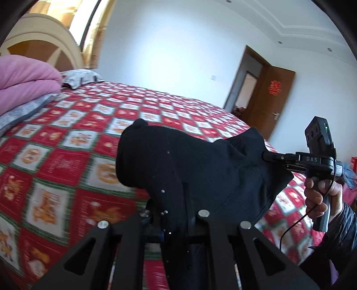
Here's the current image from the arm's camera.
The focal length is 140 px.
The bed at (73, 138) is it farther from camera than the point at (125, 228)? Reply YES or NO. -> YES
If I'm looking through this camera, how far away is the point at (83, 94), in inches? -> 22.6 inches
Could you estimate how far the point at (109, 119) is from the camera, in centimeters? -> 41.3 centimeters
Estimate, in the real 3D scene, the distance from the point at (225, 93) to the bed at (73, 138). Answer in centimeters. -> 275.0 centimeters
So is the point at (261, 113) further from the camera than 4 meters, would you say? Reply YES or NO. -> NO
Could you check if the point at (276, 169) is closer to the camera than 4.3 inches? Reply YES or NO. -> NO
